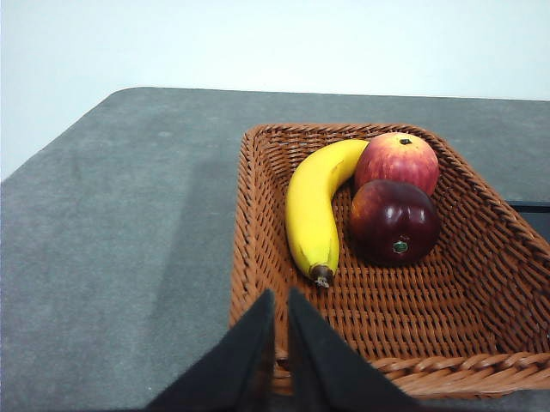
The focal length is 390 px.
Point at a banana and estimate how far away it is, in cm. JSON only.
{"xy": [312, 232], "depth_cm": 27.2}
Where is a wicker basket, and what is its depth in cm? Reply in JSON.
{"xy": [453, 324], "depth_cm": 25.4}
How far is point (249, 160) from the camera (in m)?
0.327
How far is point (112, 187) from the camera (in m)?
0.399
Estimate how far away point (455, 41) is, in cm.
66.4
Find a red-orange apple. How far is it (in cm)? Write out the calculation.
Location: (394, 156)
Endpoints: (358, 160), (437, 165)
Span in the image = √((437 − 358)² + (165 − 160)²) = 79 px
True span ≈ 6.5 cm
Depth = focal length × true span / span in the image = 390 × 6.5 / 79 = 32.1 cm
